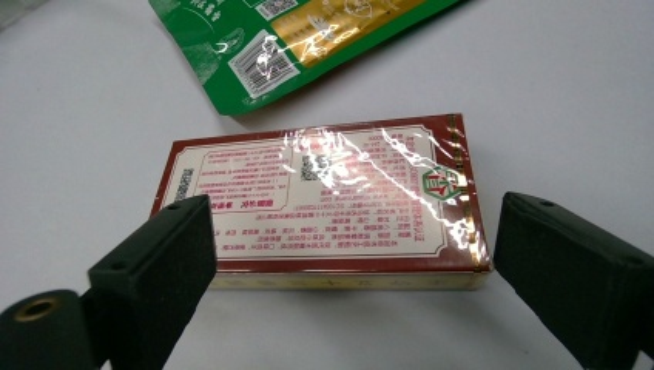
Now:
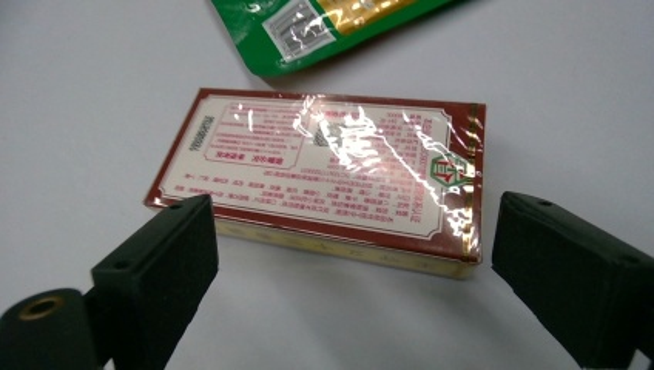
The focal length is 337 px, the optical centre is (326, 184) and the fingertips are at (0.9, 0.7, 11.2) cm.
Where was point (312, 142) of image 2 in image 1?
[299, 178]
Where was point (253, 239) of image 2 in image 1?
[255, 287]
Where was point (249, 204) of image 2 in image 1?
[246, 253]
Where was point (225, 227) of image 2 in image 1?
[224, 281]
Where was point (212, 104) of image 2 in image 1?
[189, 155]
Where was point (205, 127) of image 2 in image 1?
[186, 180]
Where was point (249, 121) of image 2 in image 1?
[230, 167]
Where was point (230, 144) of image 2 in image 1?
[215, 193]
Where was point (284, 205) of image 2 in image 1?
[283, 248]
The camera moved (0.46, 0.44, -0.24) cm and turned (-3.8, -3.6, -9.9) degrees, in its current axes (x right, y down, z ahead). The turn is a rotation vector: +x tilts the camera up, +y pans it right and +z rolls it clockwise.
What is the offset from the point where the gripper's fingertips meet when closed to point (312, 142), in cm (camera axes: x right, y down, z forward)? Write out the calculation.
In image 1: (299, 178)
Lens distortion: small, but there's too little parallax to triangulate reliably
Depth by eye ≈ 12.7 cm
Right of the camera = (x - centre x) * depth / focal length = (312 - 326) * 12.7 / 337 = -0.5 cm
Down from the camera = (y - centre y) * depth / focal length = (142 - 184) * 12.7 / 337 = -1.6 cm
Offset = (right, down, depth) - fingertips = (-0.5, -1.6, 12.7) - (0.9, 0.7, 11.2) = (-1.4, -2.3, 1.5) cm
Would closing now pinch that exact spot? no
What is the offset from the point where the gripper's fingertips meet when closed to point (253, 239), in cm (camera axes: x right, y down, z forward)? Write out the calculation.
In image 1: (255, 287)
Lens distortion: small
Without the rotation = (255, 287) rotated by (3.8, 3.6, 9.9) degrees = (264, 251)
Shift in y = 251 - 239 = 12 px
Pixels from centre = 251 - 184 = 67 px
Depth = (focal length * move down - pixels from centre * move ahead) / shift = (337 * 0.44 - 67 * (-0.24)) / 12 = (148.28 - (-16.08)) / 12 = 164.36 / 12 = 13.7 cm
Right of the camera = (x - centre x) * depth / focal length = (253 - 326) * 13.7 / 337 = -3.0 cm
Down from the camera = (y - centre y) * depth / focal length = (239 - 184) * 13.7 / 337 = 2.2 cm
Offset = (right, down, depth) - fingertips = (-3.0, 2.2, 13.7) - (0.9, 0.7, 11.2) = (-3.9, 1.5, 2.5) cm
Would closing now pinch that exact spot? no
